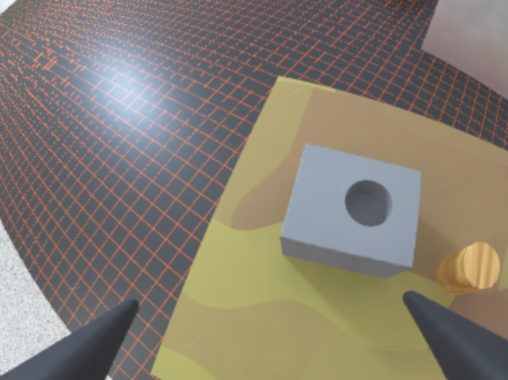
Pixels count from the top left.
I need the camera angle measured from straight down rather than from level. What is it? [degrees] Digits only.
25
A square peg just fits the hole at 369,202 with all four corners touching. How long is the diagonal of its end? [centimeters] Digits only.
3
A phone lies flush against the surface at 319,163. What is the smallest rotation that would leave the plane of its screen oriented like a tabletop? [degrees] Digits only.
0
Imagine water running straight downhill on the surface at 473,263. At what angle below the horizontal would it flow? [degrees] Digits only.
0
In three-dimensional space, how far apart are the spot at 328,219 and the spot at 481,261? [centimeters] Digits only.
10
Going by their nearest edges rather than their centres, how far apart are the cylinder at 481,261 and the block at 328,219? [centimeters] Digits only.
4
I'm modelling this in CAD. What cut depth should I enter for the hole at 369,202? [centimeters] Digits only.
2
